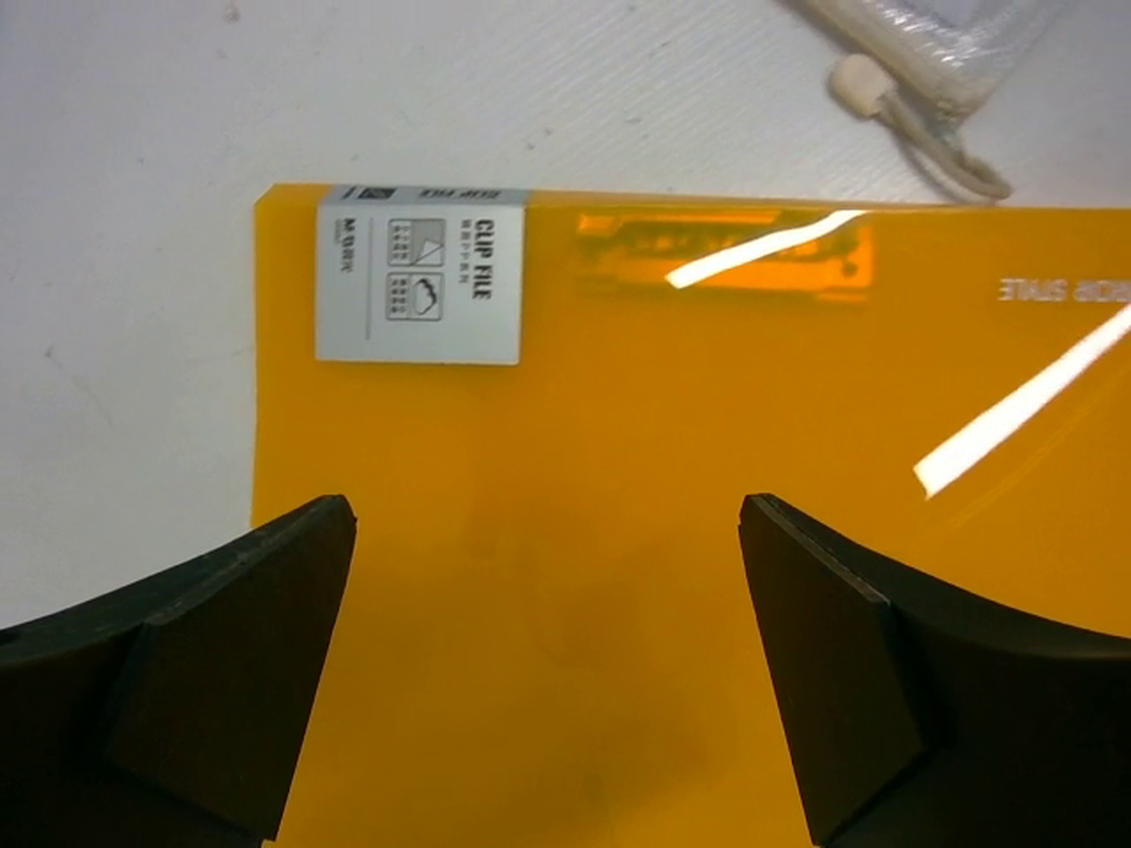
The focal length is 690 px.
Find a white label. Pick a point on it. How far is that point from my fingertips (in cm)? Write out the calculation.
Where the fingertips would meet: at (543, 509), depth ≈ 14.9 cm
White label: at (417, 264), depth ≈ 22.8 cm
Forward = object depth − fingertip depth = 22.8 − 14.9 = 7.9 cm
Right of the fingertips ≈ -4.5 cm
Down from the fingertips ≈ -7.2 cm
Total distance = √(forward² + right² + down²) = √(7.9² + (-4.5)² + (-7.2)²) = 11.6 cm
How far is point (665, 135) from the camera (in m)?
0.24
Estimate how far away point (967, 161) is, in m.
0.23
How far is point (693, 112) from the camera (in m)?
0.24
